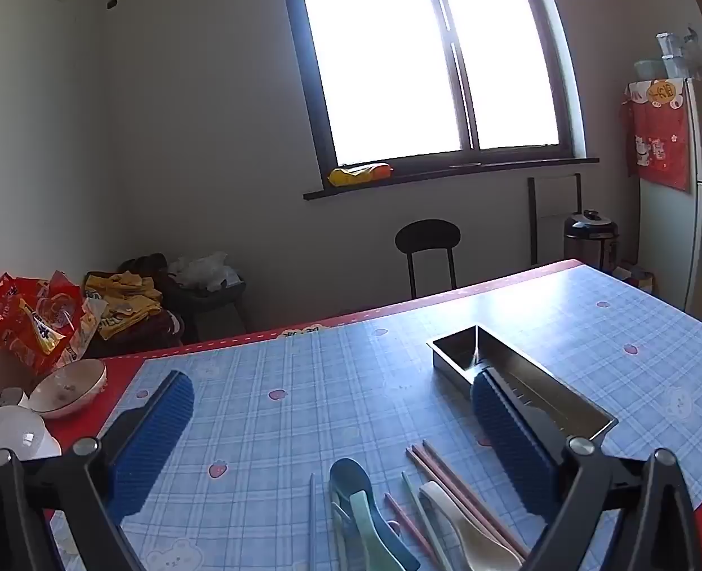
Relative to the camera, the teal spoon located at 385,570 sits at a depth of 212 millimetres.
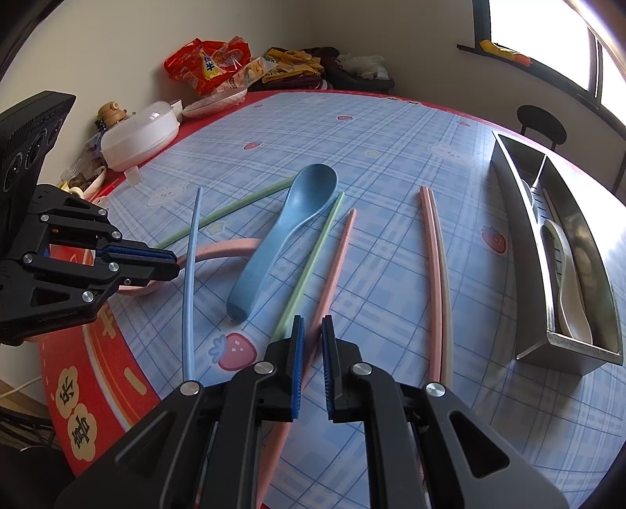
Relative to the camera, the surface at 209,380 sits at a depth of 119 millimetres.
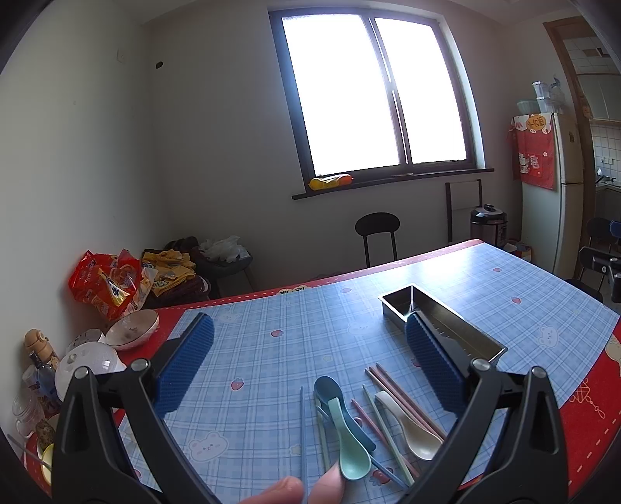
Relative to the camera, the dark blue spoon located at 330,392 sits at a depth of 314 millimetres.
